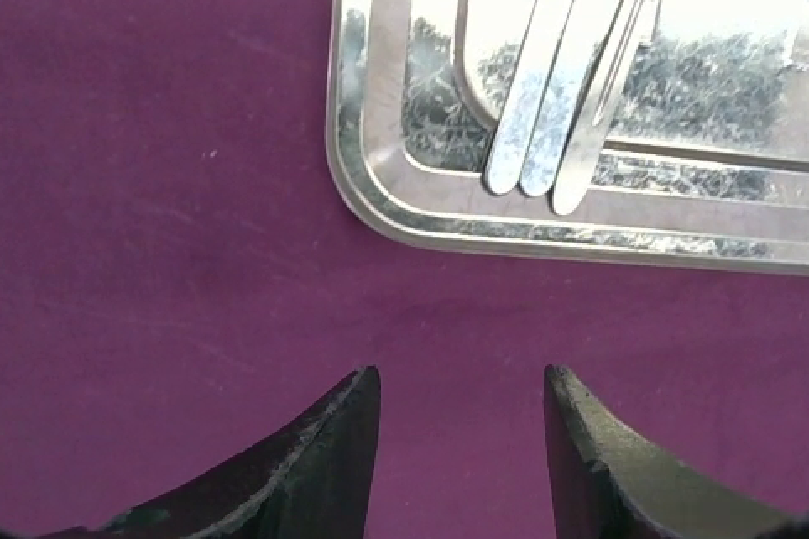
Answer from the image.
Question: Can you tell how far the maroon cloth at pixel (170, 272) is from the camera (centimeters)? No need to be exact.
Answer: 20 cm.

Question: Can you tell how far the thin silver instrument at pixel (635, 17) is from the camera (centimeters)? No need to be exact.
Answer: 21 cm.

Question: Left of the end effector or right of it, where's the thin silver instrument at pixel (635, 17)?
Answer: Right.

